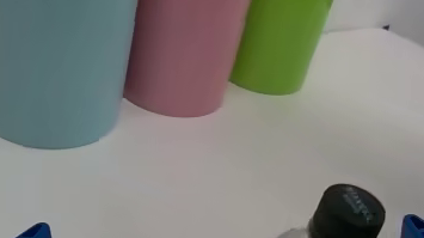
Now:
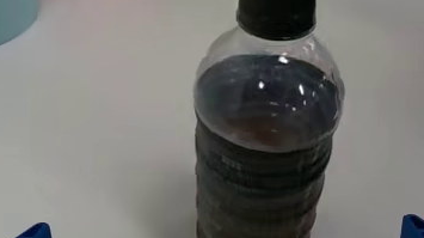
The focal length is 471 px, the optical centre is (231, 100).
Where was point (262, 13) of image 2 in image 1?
[331, 236]
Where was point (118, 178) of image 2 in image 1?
out of view
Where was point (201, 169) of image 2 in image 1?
out of view
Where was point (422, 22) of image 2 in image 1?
out of view
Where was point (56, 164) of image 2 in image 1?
out of view
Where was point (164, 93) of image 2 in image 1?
out of view
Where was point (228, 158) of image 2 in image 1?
out of view
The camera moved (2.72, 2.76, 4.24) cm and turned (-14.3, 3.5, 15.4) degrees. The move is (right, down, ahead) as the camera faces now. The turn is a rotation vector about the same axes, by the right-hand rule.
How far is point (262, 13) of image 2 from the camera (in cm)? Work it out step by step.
Same point in image 1: (331, 236)
Lens distortion: small
Corrected for the turn = (331, 236) rotated by (14.3, -3.5, -15.4) degrees = (314, 89)
Shift in y = 89 - 13 = 76 px
Pixels from centre = 89 - 100 = -11 px
Depth = (focal length * move down - pixels from centre * move ahead) / shift = (471 * 2.76 - (-11) * 4.24) / 76 = (1299.96 - (-46.64)) / 76 = 1346.6 / 76 = 17.7 cm
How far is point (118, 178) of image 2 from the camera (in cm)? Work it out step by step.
Same point in image 1: out of view, so can't triangulate
Depth: about 32.5 cm
